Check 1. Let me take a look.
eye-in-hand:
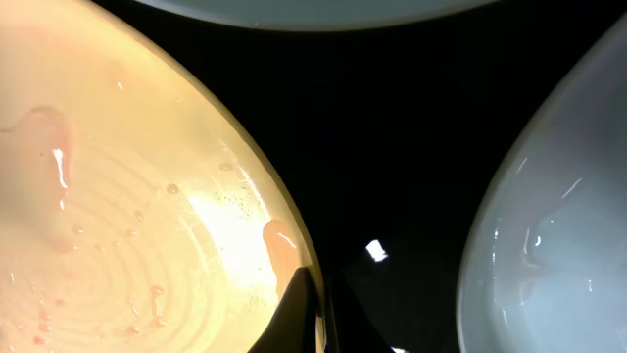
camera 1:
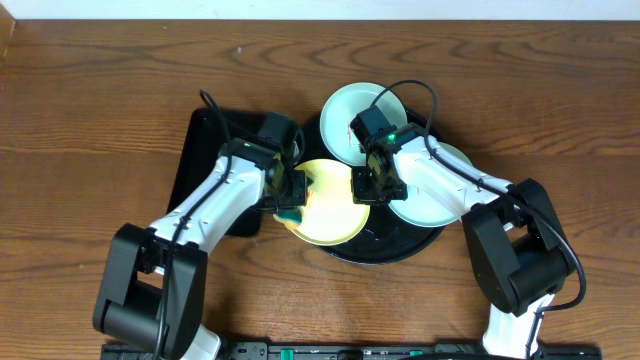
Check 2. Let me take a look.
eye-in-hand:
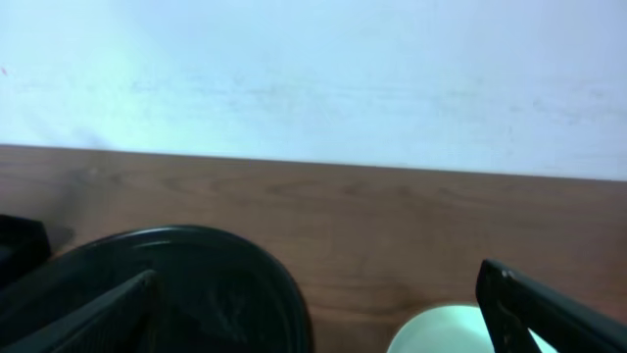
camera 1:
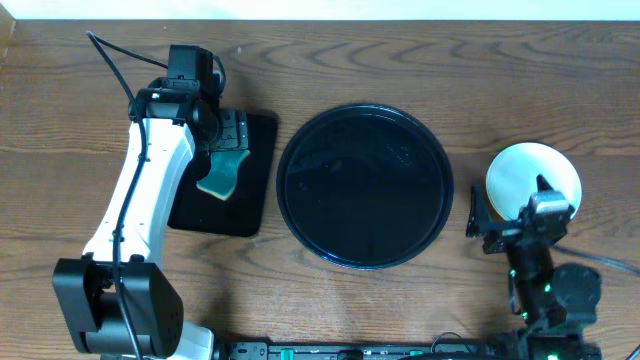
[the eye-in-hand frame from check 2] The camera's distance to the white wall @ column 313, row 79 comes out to 557 millimeters.
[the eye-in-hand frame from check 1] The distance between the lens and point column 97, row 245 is 116 millimeters.
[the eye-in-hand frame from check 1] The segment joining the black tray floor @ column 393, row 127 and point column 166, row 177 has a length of 73 millimeters.
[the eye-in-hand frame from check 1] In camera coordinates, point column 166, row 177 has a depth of 103 millimeters.
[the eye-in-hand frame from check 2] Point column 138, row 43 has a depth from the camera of 549 millimeters.
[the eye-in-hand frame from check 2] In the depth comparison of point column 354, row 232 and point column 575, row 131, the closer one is point column 354, row 232.
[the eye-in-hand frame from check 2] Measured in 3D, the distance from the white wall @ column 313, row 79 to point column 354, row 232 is 272 millimeters.
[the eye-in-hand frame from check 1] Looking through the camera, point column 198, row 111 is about 94 millimeters away.
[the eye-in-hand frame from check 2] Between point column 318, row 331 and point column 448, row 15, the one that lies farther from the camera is point column 448, row 15.
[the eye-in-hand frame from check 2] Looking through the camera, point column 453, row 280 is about 398 millimeters away.
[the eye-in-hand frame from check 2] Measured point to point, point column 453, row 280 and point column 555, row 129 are 383 millimeters apart.
